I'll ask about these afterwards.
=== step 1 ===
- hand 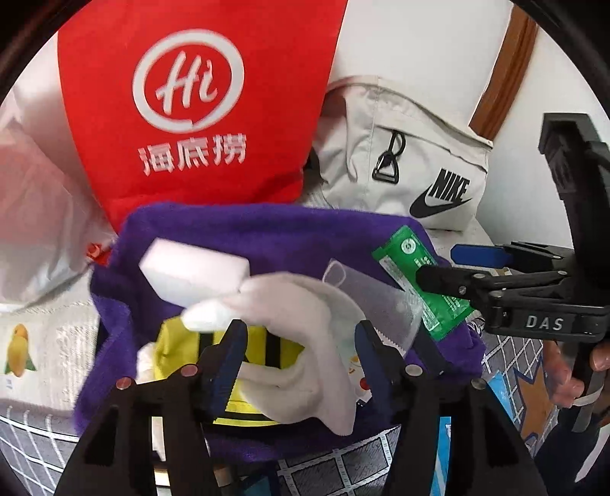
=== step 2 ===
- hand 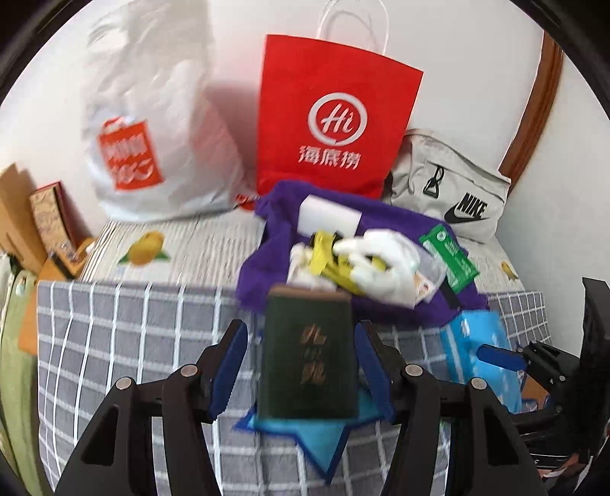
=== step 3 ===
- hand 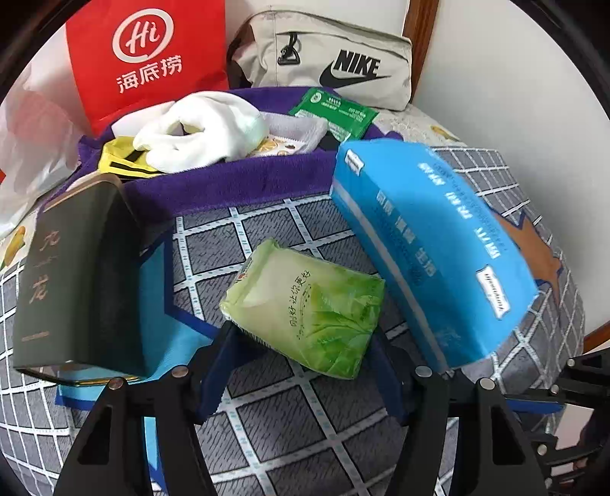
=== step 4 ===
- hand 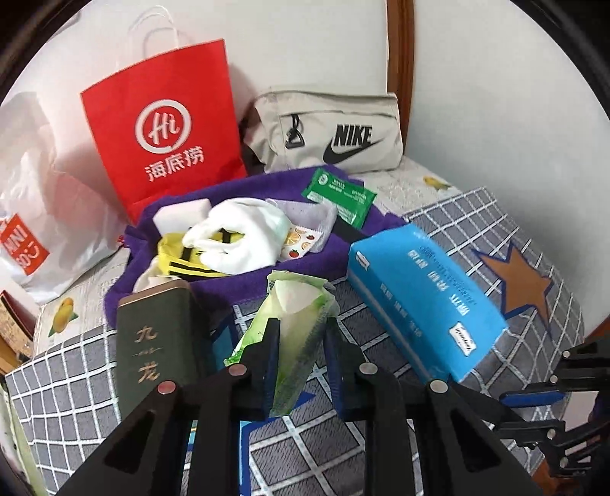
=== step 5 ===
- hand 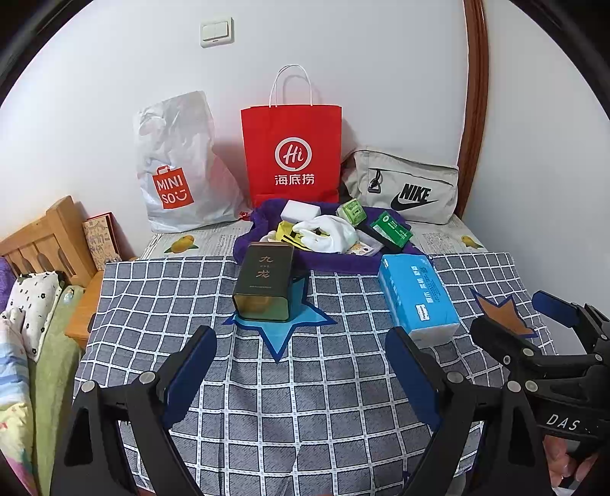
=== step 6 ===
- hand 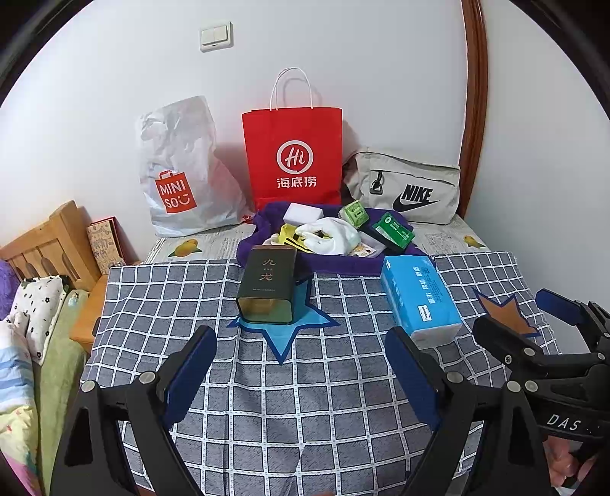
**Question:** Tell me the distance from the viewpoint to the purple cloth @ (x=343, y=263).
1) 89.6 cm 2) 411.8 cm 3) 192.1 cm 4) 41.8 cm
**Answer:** 4

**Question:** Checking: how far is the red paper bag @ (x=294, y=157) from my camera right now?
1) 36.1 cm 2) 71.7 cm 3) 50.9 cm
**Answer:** 3

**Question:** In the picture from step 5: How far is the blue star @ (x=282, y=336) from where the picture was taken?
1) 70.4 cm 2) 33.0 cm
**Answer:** 2

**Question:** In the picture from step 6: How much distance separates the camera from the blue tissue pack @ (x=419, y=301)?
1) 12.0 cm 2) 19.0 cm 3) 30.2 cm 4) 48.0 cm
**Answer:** 3

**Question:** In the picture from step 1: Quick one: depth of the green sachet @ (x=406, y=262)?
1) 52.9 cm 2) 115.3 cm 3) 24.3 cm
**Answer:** 3

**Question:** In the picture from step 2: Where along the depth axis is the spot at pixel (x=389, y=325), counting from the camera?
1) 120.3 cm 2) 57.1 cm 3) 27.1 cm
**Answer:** 3

